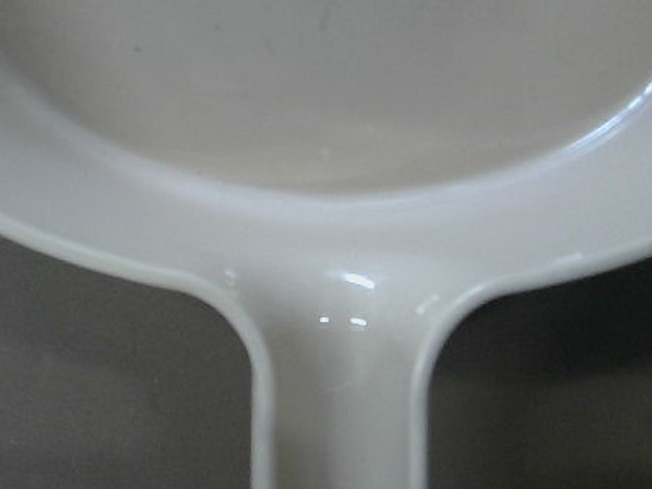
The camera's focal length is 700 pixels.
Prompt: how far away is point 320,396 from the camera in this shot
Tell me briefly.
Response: Looks like 0.146 m.

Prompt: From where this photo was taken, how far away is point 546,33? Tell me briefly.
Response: About 0.174 m.

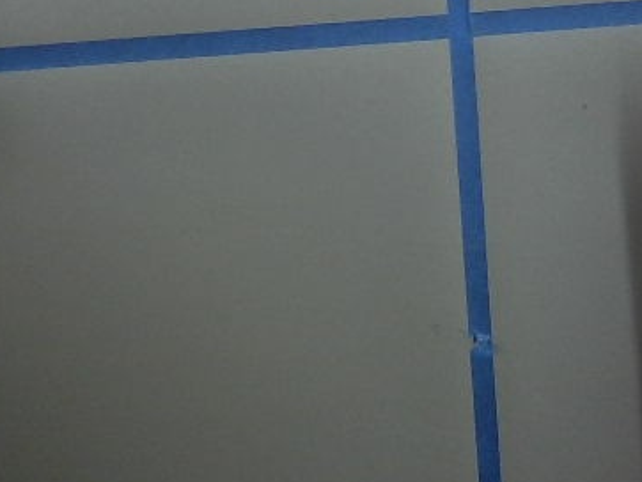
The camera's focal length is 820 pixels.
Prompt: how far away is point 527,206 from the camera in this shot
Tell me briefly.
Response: Looks like 0.344 m.

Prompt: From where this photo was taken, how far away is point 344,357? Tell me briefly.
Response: About 0.357 m.

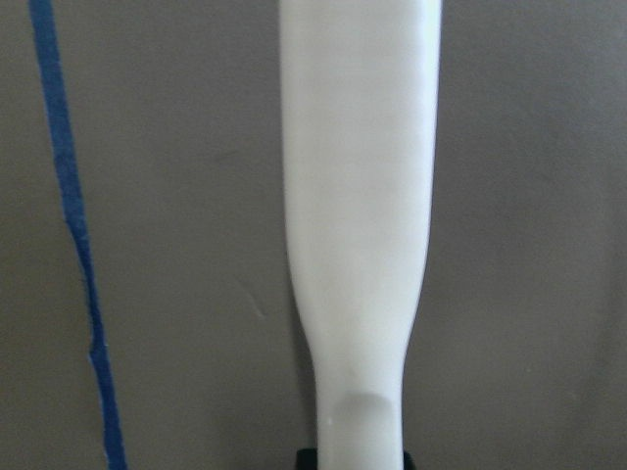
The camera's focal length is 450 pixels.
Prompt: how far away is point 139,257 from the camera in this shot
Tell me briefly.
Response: Looks like 0.211 m.

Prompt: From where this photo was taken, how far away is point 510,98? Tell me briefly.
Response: About 0.193 m.

